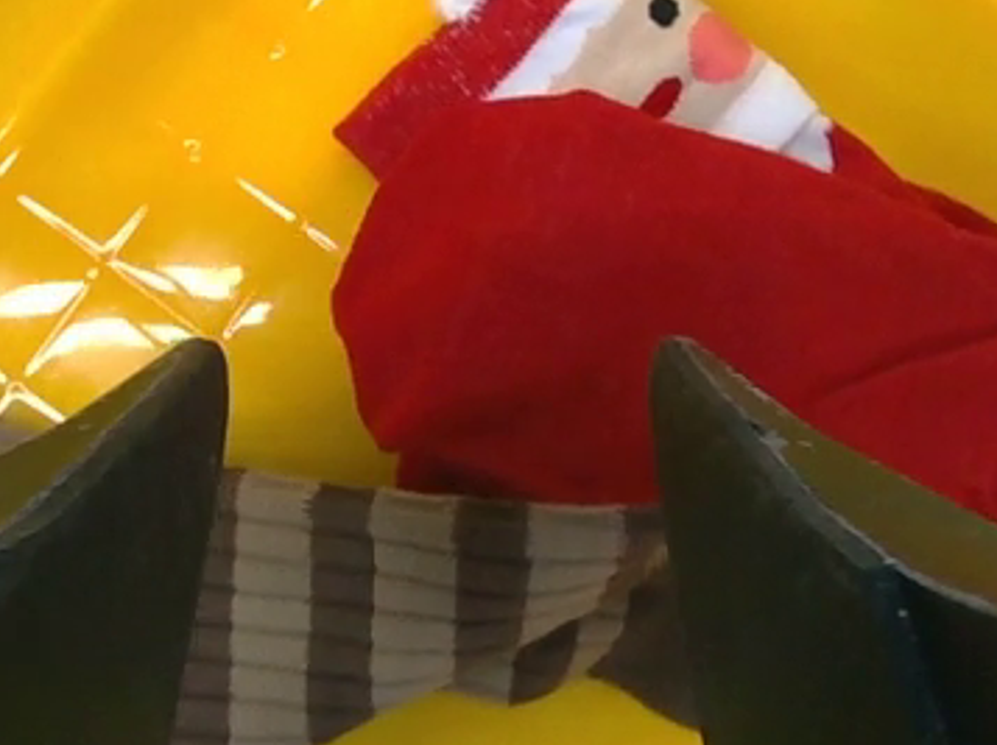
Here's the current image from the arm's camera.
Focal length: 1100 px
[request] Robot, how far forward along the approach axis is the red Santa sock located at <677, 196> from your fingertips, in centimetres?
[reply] 5.4
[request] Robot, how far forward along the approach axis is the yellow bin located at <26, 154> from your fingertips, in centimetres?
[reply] 6.5
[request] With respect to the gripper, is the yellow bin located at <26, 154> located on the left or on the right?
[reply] left
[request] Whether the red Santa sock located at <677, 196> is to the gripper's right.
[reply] Yes.
